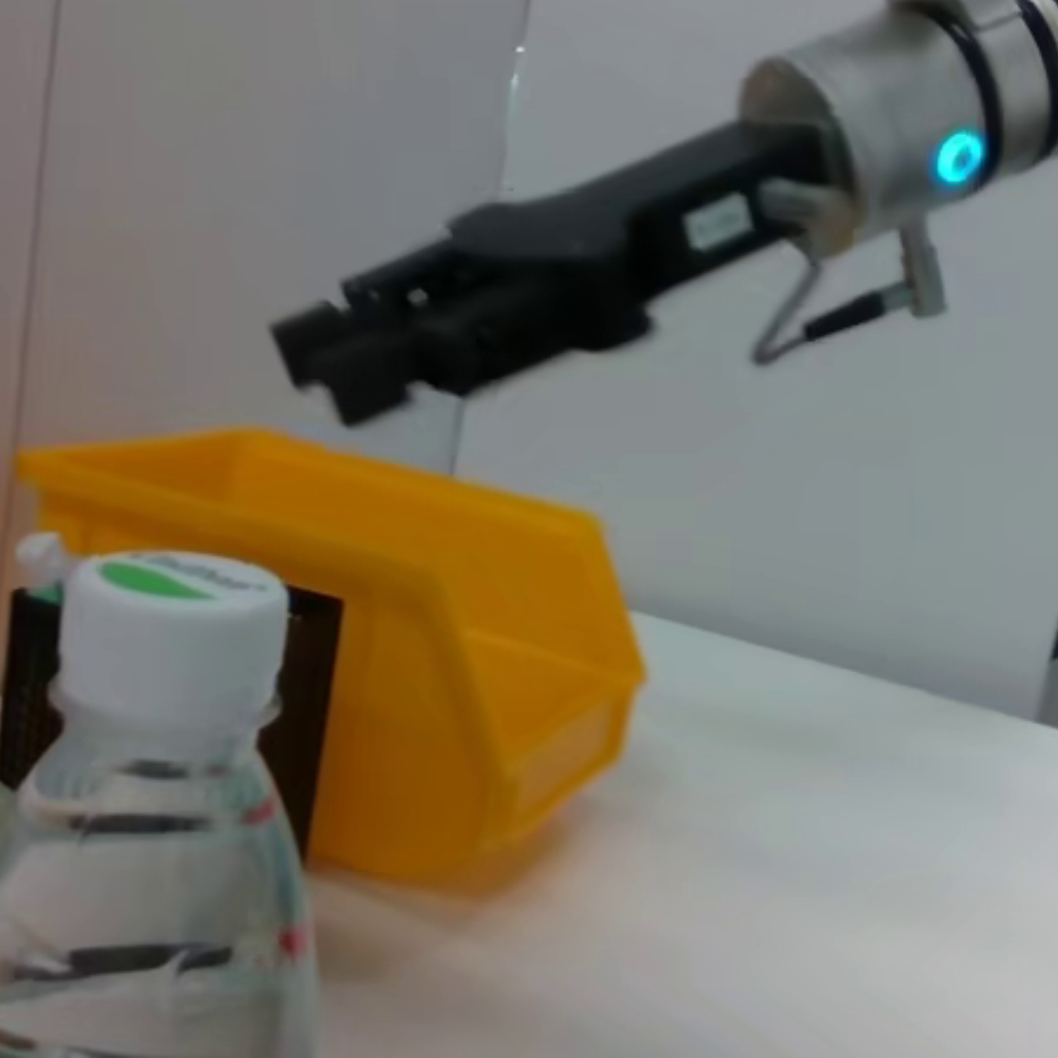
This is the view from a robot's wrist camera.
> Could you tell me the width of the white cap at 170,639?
about 3.1 cm
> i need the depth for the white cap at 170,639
about 20.1 cm
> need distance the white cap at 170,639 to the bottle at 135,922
about 4.3 cm
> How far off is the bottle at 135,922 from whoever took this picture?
about 20.8 cm
